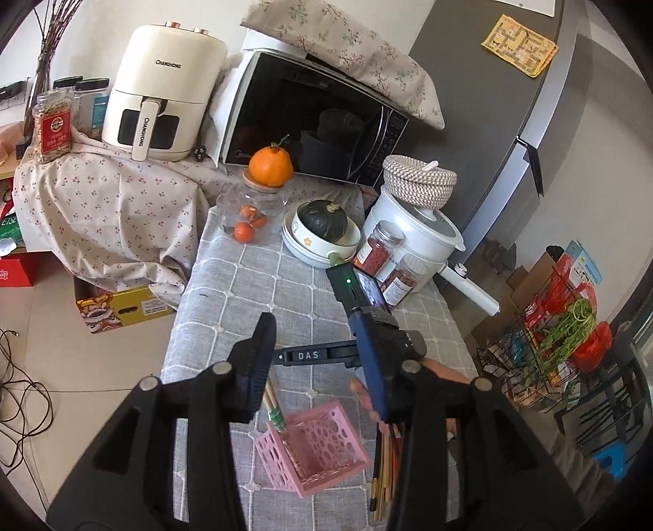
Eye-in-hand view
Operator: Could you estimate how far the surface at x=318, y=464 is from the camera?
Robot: 219 millimetres
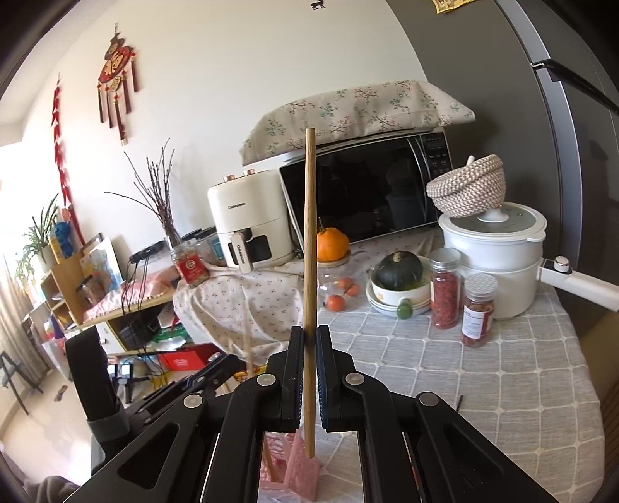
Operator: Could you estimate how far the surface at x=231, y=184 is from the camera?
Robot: 618 millimetres
